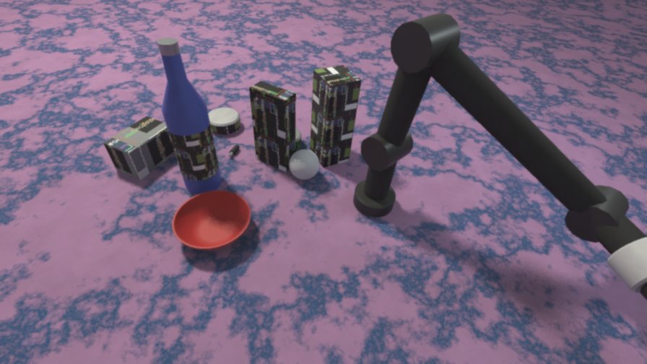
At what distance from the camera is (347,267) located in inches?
22.83

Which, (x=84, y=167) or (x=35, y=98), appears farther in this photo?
(x=35, y=98)

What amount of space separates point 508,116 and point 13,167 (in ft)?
3.161

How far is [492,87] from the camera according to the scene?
0.449 metres

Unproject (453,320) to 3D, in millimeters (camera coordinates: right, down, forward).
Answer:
(208, 222, 522)

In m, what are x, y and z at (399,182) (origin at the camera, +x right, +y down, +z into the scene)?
(0.176, 0.001, 0.752)

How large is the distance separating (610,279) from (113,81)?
1328 millimetres

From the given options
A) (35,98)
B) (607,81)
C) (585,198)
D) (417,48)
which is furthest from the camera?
(607,81)

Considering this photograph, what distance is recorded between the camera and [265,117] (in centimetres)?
67.9

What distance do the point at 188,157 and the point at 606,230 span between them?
69.8 cm

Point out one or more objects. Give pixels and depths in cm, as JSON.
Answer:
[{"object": "can", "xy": [224, 120], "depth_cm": 82.4}, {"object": "box", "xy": [333, 113], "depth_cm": 67.6}, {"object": "bowl", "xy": [211, 219], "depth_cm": 63.2}, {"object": "bottle", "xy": [188, 123], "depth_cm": 56.7}]

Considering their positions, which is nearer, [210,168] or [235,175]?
[210,168]

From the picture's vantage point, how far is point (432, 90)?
109.4 cm

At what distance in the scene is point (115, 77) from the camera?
3.338 ft

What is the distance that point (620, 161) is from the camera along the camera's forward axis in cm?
86.9

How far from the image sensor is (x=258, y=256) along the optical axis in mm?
584

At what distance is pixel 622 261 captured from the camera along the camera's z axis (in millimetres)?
453

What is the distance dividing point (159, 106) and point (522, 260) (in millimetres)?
959
